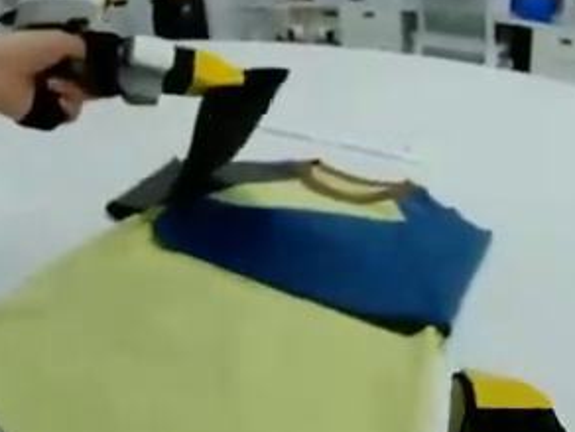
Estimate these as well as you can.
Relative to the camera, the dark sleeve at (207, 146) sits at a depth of 351 mm.
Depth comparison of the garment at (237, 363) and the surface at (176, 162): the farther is the surface at (176, 162).
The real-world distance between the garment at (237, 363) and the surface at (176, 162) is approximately 337 mm.
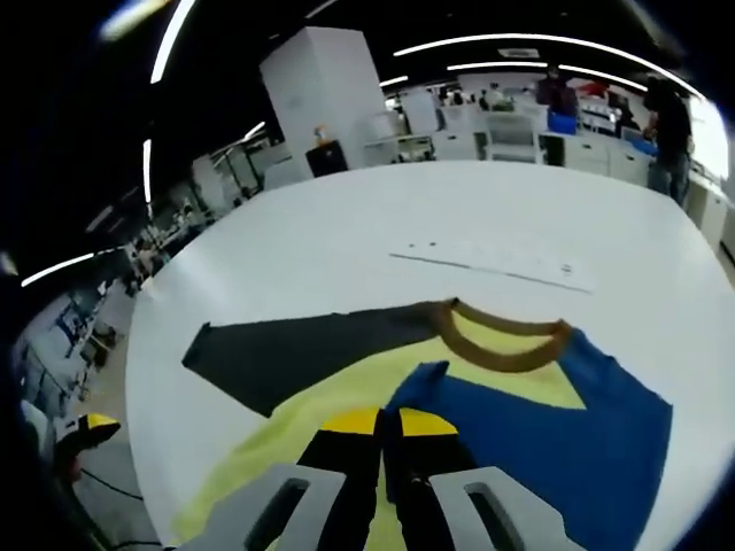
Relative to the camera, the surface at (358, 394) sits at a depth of 202 mm.
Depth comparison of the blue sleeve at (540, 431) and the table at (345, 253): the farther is the table.
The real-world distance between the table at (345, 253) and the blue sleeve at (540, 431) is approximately 375 mm.
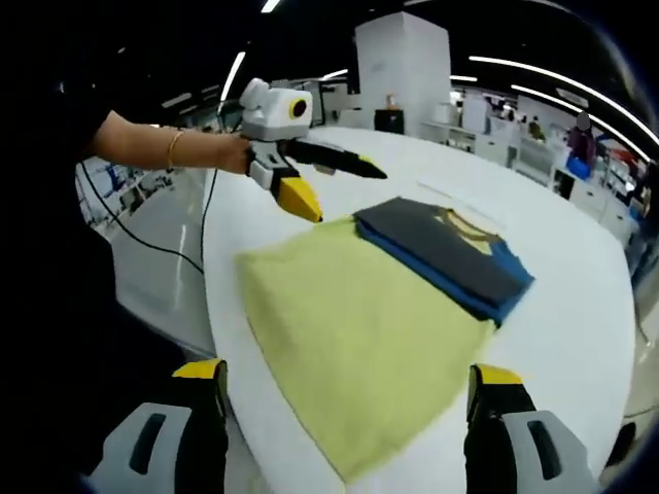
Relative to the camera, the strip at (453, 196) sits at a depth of 486 mm.
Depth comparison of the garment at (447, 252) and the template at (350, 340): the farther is the garment.
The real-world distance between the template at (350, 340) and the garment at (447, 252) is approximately 209 mm.
